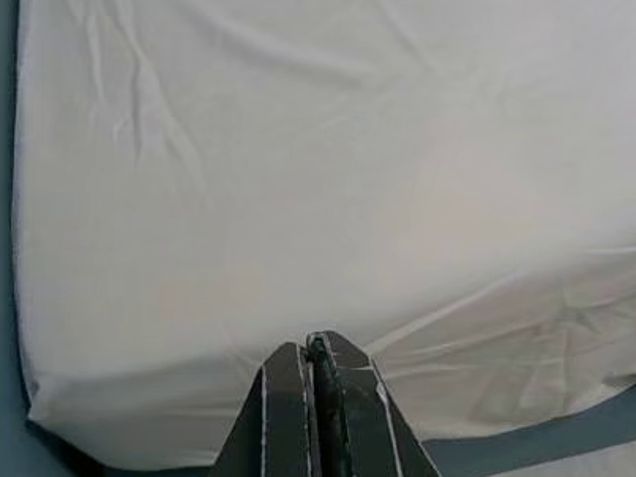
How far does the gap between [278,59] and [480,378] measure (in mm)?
377

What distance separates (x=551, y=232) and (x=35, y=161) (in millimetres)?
480

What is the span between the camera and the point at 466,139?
1.833 feet

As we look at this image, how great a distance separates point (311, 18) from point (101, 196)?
0.306 metres

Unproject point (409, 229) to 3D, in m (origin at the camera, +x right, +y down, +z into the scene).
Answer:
(0.071, -0.006, 0.508)

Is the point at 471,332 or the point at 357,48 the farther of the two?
the point at 357,48

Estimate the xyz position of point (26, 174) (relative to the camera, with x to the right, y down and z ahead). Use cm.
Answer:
(-28.8, -6.3, 61.2)

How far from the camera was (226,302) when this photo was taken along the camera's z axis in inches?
19.33

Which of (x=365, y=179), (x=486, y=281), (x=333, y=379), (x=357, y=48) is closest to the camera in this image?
(x=333, y=379)

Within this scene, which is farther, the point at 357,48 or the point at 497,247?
the point at 357,48

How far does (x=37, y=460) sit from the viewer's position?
50.1 cm

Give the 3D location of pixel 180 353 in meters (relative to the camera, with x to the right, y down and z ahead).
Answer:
(-0.104, 0.087, 0.470)

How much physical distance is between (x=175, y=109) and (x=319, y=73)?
0.488 ft

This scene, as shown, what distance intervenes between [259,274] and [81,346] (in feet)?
0.496

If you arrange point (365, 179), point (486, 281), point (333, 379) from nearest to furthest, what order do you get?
point (333, 379) → point (486, 281) → point (365, 179)

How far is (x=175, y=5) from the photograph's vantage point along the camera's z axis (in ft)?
2.561

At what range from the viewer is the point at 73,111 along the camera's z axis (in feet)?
2.202

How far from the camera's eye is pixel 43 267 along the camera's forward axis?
0.534 m

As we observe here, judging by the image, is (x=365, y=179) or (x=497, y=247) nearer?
(x=497, y=247)

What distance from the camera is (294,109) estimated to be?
0.621 meters

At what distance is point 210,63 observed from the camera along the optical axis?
0.691m

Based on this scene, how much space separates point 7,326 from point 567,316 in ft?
1.489

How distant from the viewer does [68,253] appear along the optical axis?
541 millimetres
